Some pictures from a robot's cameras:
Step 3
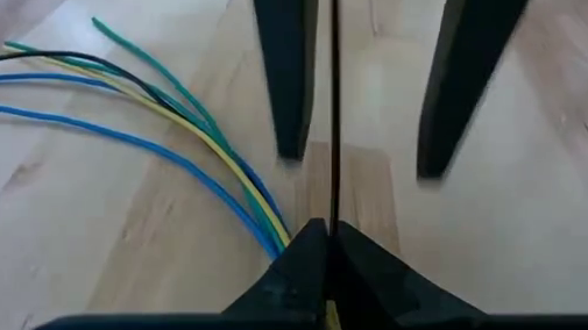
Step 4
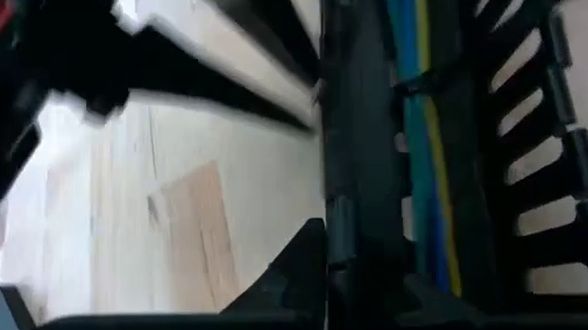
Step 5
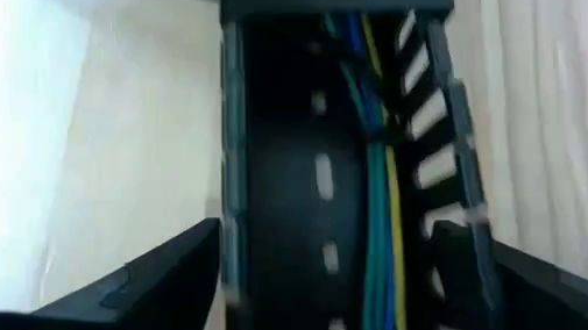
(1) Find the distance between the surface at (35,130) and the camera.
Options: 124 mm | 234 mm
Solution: 124 mm
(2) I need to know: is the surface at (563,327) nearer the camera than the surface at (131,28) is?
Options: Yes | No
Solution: Yes
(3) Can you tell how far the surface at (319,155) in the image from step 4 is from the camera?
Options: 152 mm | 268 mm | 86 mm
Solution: 152 mm
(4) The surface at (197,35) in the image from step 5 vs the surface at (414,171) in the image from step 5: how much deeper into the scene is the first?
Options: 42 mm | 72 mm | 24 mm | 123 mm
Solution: 24 mm
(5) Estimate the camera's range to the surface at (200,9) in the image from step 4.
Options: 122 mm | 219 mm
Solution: 219 mm
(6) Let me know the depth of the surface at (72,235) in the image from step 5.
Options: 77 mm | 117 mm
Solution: 117 mm
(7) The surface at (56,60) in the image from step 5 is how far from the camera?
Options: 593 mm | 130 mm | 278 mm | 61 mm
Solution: 130 mm
